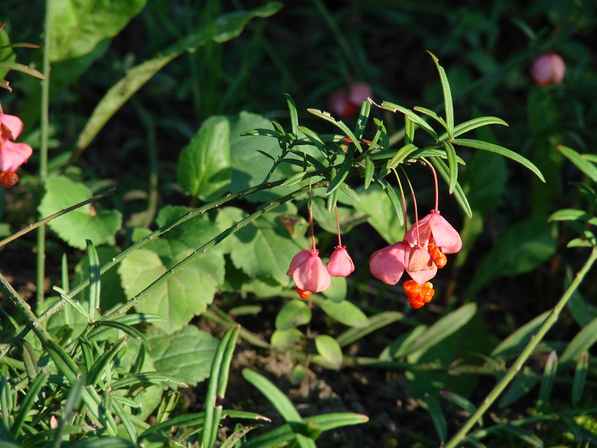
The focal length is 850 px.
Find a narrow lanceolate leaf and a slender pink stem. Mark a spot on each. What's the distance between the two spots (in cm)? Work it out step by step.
Narrow lanceolate leaf: pixel (499, 152), depth ~ 22.9 cm
Slender pink stem: pixel (415, 209), depth ~ 23.8 cm
Offset across the image ~ 2.7 cm
Depth offset = 23.8 - 22.9 = 0.9 cm
Distance = sqrt(offset across the image**2 + depth offset**2) = sqrt(2.7**2 + 0.9**2) = 2.8 cm
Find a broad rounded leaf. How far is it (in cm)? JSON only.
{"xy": [78, 217], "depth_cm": 30.6}
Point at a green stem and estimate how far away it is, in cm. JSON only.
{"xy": [207, 247], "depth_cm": 24.3}
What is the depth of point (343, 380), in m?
0.335
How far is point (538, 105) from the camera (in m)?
0.385
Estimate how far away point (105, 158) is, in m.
0.424
